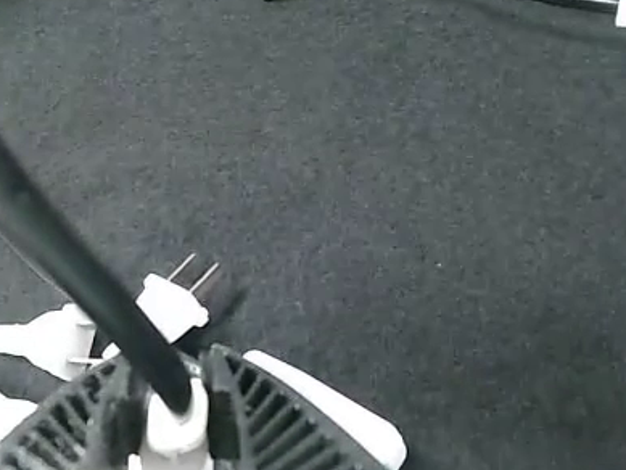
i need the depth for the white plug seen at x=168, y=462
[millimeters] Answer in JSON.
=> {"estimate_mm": 119}
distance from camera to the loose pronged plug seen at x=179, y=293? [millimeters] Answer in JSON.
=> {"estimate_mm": 216}
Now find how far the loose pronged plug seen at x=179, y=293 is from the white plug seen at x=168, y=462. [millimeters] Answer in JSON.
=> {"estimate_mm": 101}
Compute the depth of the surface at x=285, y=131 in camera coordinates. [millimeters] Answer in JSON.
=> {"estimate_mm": 255}
